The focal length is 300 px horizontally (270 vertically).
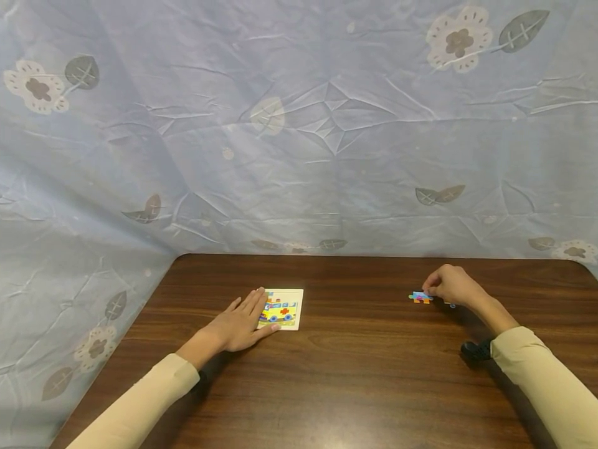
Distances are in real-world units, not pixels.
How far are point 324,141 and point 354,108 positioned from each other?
77mm

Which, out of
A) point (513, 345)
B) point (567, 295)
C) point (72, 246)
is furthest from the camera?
point (567, 295)

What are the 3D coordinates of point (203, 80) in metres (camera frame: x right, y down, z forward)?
(-0.145, -0.245, 0.465)

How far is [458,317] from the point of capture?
1.949 feet

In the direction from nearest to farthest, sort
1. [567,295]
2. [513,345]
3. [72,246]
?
[513,345] → [72,246] → [567,295]

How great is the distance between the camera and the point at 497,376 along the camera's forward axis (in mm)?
497

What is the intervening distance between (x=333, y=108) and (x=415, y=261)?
0.464 metres

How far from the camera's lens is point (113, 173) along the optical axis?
1.893ft

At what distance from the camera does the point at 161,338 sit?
24.76 inches

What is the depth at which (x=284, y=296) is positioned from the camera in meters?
0.680

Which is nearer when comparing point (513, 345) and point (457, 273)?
point (513, 345)

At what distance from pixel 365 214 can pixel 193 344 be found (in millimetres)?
416

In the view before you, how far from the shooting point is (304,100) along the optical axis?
0.464 m

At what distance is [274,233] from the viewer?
2.336 ft

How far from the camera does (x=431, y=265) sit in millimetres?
717

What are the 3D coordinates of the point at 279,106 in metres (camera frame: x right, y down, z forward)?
(-0.031, -0.208, 0.476)

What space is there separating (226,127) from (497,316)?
564 mm

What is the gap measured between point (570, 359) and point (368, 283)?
1.239 feet

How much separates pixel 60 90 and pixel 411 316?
29.55 inches

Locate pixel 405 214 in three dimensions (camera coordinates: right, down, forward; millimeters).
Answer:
(225, -23, 626)

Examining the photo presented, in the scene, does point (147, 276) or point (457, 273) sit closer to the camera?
point (457, 273)

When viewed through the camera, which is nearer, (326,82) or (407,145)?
(326,82)

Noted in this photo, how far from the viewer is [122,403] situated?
0.396m
